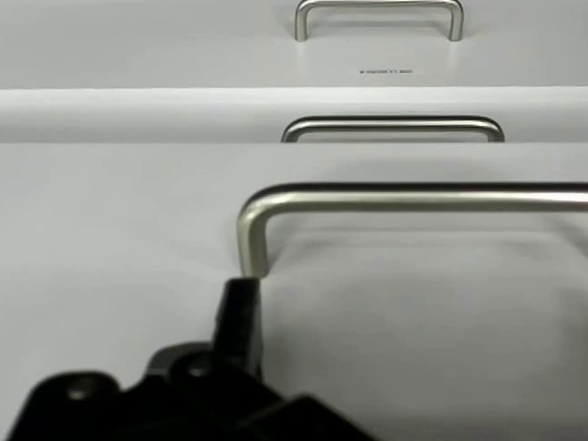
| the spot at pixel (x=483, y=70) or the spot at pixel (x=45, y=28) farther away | the spot at pixel (x=45, y=28) |
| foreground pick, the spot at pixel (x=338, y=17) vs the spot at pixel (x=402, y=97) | the spot at pixel (x=402, y=97) |
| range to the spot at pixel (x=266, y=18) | 486 millimeters |
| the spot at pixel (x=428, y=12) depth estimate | 484 millimeters |
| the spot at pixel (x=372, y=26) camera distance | 466 millimeters |
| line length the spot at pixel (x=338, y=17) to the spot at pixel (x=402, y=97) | 124 millimeters |
